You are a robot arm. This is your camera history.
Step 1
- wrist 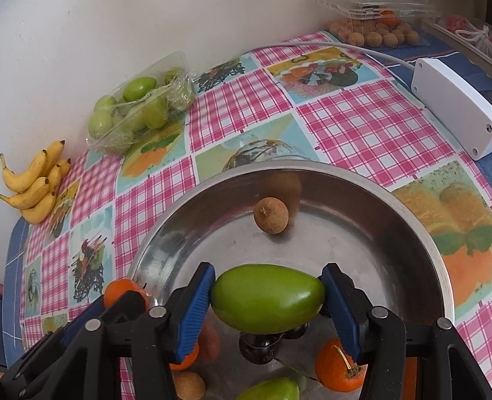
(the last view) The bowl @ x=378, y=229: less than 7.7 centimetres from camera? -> nope
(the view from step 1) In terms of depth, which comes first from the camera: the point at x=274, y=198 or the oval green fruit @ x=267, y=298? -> oval green fruit @ x=267, y=298
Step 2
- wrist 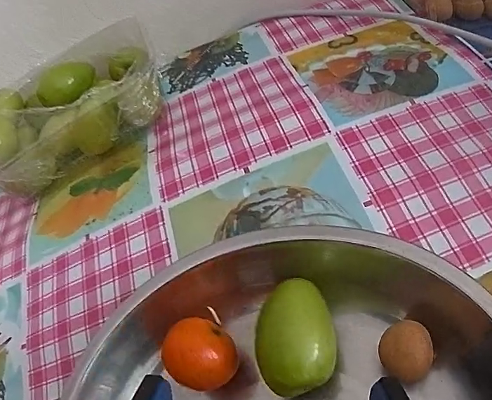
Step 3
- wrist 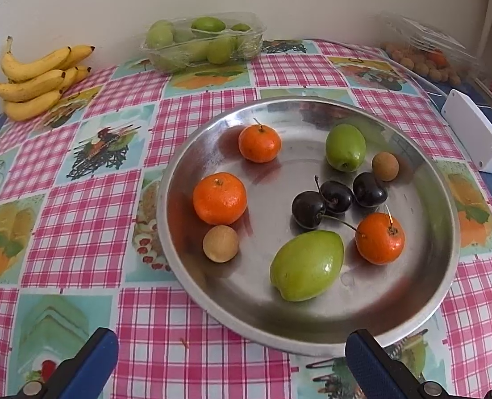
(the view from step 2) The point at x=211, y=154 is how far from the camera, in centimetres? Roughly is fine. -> 31
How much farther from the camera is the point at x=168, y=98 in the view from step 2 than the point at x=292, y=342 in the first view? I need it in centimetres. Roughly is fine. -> 25
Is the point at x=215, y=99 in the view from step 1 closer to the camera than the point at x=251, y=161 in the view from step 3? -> nope
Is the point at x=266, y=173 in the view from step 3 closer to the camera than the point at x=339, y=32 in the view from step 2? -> yep
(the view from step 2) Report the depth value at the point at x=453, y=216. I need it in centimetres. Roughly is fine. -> 22
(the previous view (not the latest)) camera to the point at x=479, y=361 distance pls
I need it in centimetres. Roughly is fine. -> 16
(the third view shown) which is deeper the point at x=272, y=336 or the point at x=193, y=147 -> point at x=193, y=147
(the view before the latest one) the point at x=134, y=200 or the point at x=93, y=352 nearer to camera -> point at x=93, y=352
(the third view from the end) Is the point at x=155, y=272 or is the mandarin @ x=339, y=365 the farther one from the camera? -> point at x=155, y=272
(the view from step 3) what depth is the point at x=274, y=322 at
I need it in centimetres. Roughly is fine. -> 16
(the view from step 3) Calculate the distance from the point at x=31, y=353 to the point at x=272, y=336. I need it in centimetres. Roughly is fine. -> 20
